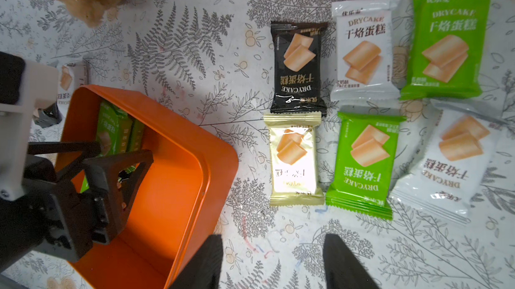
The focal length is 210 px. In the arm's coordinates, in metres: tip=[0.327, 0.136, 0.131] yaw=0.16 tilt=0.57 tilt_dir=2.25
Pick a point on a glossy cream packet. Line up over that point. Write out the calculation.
Glossy cream packet: at (293, 145)
Going straight down, the gripper lands at: (307, 189)
Offset right in the picture ≈ -0.012 m
Offset up in the picture ≈ 0.037 m
Picture right, in the arm's axes = (cos(yaw), sin(yaw)) = (cos(0.16), sin(0.16)) = (0.987, 0.159)
Picture up, in the arm's axes = (-sin(yaw), cos(yaw)) = (-0.159, 0.987)
Move = offset right × picture right + offset up × picture up = -0.012 × (0.987, 0.159) + 0.037 × (-0.159, 0.987) = (-0.018, 0.035) m
New position = tip + move = (0.327, 0.136) + (-0.018, 0.035) = (0.309, 0.171) m
Length of the move = √((-0.018)² + 0.035²) = 0.039 m
Lined up already (within 0.02 m)? 0.039 ≥ 0.02, so no
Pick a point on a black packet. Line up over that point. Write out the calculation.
Black packet: at (297, 86)
Going straight down, the gripper lands at: (307, 189)
Offset right in the picture ≈ -0.009 m
Offset up in the picture ≈ 0.088 m
Picture right, in the arm's axes = (cos(yaw), sin(yaw)) = (cos(0.16), sin(0.16)) = (0.987, 0.159)
Picture up, in the arm's axes = (-sin(yaw), cos(yaw)) = (-0.159, 0.987)
Move = offset right × picture right + offset up × picture up = -0.009 × (0.987, 0.159) + 0.088 × (-0.159, 0.987) = (-0.023, 0.085) m
New position = tip + move = (0.327, 0.136) + (-0.023, 0.085) = (0.304, 0.221) m
Length of the move = √((-0.023)² + 0.085²) = 0.088 m
Lined up already (within 0.02 m)? 0.088 ≥ 0.02, so no
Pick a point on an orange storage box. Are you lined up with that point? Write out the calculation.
Orange storage box: at (129, 269)
Going straight down, the gripper lands at: (307, 189)
Offset right in the picture ≈ -0.213 m
Offset up in the picture ≈ -0.107 m
Picture right, in the arm's axes = (cos(yaw), sin(yaw)) = (cos(0.16), sin(0.16)) = (0.987, 0.159)
Picture up, in the arm's axes = (-sin(yaw), cos(yaw)) = (-0.159, 0.987)
Move = offset right × picture right + offset up × picture up = -0.213 × (0.987, 0.159) + (-0.107) × (-0.159, 0.987) = (-0.193, -0.139) m
New position = tip + move = (0.327, 0.136) + (-0.193, -0.139) = (0.134, -0.003) m
Length of the move = √((-0.193)² + (-0.139)²) = 0.238 m
Lined up (within 0.02 m)? 0.238 ≥ 0.02, so no
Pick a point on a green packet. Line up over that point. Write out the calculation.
Green packet: at (450, 4)
Going straight down, the gripper lands at: (307, 189)
Offset right in the picture ≈ 0.106 m
Offset up in the picture ≈ 0.139 m
Picture right, in the arm's axes = (cos(yaw), sin(yaw)) = (cos(0.16), sin(0.16)) = (0.987, 0.159)
Picture up, in the arm's axes = (-sin(yaw), cos(yaw)) = (-0.159, 0.987)
Move = offset right × picture right + offset up × picture up = 0.106 × (0.987, 0.159) + 0.139 × (-0.159, 0.987) = (0.083, 0.154) m
New position = tip + move = (0.327, 0.136) + (0.083, 0.154) = (0.410, 0.290) m
Length of the move = √(0.083² + 0.154²) = 0.175 m
Lined up already (within 0.02 m)? 0.175 ≥ 0.02, so no
